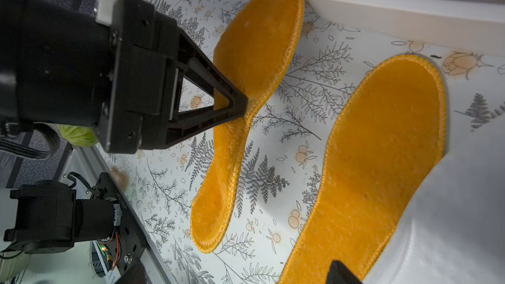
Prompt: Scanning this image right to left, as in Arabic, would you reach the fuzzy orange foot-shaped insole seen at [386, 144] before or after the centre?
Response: before

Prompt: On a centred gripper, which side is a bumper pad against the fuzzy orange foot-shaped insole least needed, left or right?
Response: left

